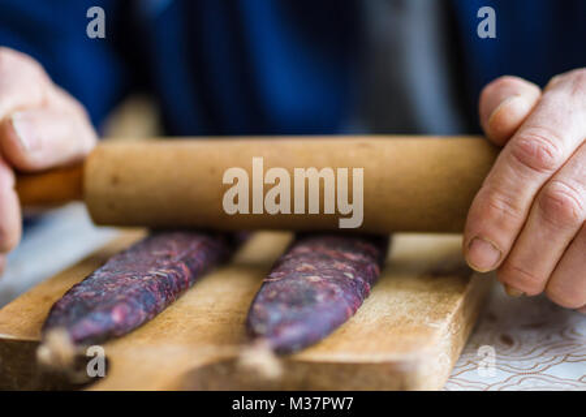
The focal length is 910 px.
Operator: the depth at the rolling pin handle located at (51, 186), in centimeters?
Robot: 46.9 cm, roughly.
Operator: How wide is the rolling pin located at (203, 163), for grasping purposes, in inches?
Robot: Somewhere near 1.6 in.
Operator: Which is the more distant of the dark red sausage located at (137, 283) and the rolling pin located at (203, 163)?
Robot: The rolling pin is the farther one.
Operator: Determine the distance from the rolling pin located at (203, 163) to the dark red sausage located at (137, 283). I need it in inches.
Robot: 3.5 in or so.
